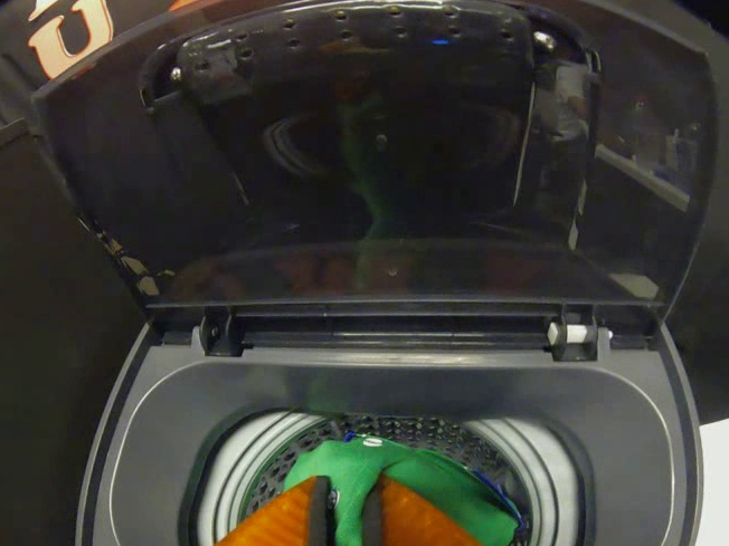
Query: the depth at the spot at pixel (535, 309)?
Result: Approximately 21.2 centimeters.
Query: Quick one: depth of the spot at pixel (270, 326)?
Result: It's roughly 24.3 centimeters from the lens.
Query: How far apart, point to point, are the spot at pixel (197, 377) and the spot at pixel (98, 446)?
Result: They're about 9.4 centimeters apart.
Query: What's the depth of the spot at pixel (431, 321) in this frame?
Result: I'd estimate 22.5 centimeters.
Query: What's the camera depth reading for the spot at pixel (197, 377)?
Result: The camera is 22.2 centimeters from the spot at pixel (197, 377).
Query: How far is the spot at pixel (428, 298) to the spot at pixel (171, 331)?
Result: Looks like 19.4 centimeters.
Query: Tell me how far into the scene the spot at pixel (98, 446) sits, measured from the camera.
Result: 15.8 centimeters.
